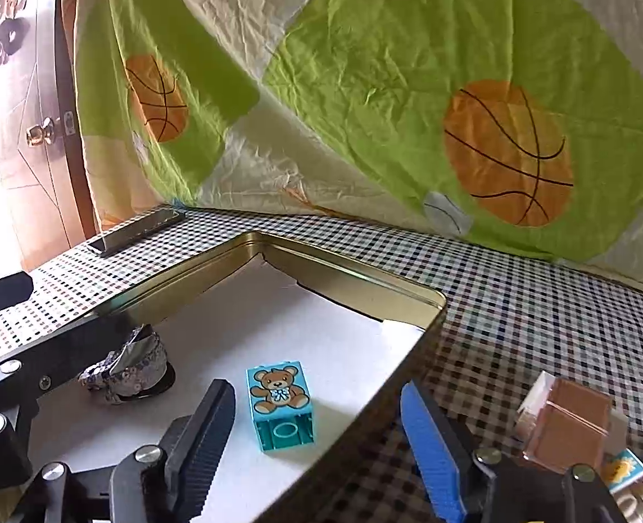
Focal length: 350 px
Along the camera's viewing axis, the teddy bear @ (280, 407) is 15.9 cm out.
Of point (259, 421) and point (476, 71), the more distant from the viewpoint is point (476, 71).
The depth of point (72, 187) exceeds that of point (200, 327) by 34.7 cm.
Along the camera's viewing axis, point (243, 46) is 38.8 cm out.
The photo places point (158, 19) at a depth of 40.4 cm.
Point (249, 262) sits 32.9 cm from the camera.
